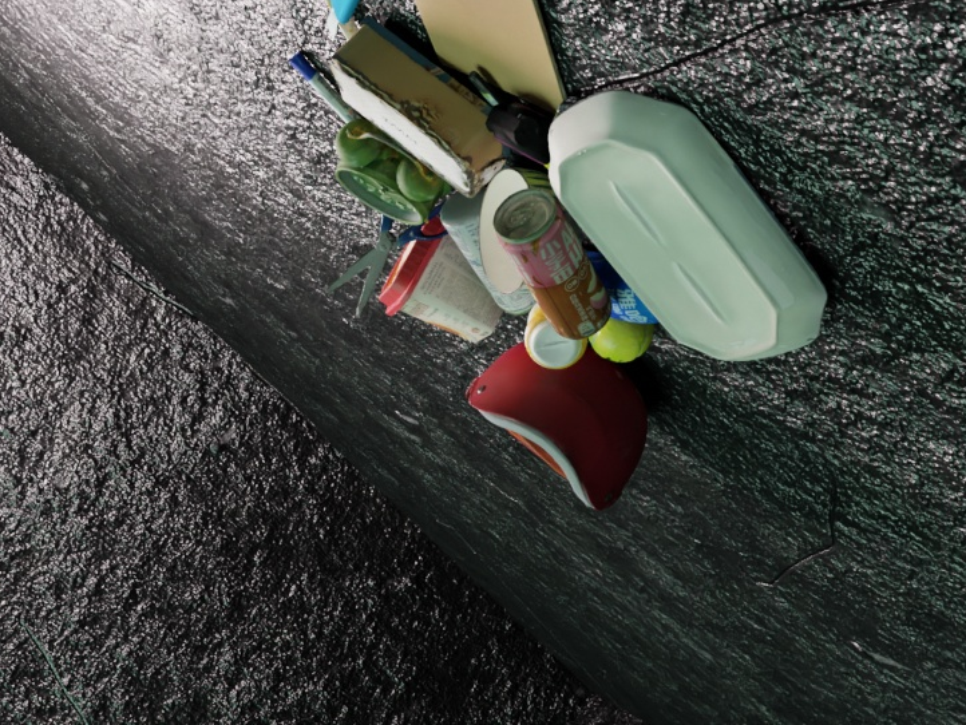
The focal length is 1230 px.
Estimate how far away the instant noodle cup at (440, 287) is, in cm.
137.3
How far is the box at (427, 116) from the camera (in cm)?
109.2
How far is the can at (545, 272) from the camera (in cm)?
103.0
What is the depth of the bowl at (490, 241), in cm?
111.9
